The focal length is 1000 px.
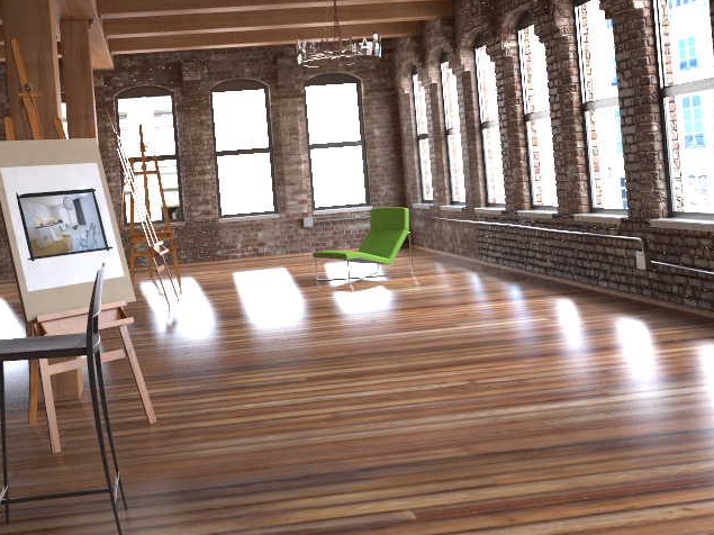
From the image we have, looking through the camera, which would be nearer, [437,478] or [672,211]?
[437,478]

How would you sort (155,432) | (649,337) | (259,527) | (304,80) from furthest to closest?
(304,80) → (649,337) → (155,432) → (259,527)

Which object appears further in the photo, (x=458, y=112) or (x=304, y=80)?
(x=304, y=80)

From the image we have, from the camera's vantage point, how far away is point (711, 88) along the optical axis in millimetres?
7445

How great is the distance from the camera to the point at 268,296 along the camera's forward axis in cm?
1070

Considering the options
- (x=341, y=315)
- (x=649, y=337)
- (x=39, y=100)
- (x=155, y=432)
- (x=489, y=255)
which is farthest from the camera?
(x=489, y=255)

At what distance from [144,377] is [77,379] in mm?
659

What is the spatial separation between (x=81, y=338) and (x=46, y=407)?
4.31ft

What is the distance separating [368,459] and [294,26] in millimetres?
8630

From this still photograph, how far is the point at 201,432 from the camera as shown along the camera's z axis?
16.8 ft

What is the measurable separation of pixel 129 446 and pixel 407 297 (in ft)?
17.0

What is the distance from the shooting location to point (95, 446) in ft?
16.3

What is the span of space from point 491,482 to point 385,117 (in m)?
12.1

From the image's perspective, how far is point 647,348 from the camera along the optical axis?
21.4 feet

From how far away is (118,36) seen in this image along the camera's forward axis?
11728mm

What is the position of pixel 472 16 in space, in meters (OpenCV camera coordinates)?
(1.31, -2.84, 11.17)

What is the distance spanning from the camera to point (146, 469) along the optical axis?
14.9ft

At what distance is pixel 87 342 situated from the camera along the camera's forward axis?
352 centimetres

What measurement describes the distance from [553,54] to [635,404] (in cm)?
535

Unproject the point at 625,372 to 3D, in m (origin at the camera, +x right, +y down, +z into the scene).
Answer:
(1.52, 0.59, 5.88)

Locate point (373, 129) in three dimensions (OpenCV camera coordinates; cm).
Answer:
(27, -218, 1574)

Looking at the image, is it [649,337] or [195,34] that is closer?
[649,337]

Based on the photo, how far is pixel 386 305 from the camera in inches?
369
